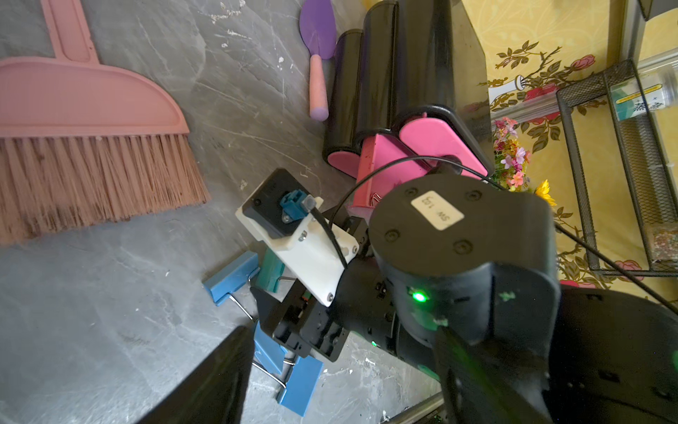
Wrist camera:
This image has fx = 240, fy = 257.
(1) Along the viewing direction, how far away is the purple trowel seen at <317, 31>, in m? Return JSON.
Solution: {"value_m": 0.358}
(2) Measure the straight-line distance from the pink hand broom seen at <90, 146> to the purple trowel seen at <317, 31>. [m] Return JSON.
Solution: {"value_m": 0.320}
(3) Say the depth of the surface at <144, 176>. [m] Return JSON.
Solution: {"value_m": 0.194}
